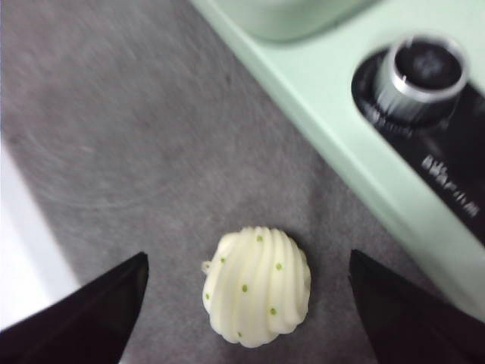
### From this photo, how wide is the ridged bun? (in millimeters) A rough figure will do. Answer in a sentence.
The true width of the ridged bun is 53 millimetres.

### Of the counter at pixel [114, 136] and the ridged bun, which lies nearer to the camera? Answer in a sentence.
Depth-wise, of the counter and the ridged bun, the nearer is the ridged bun.

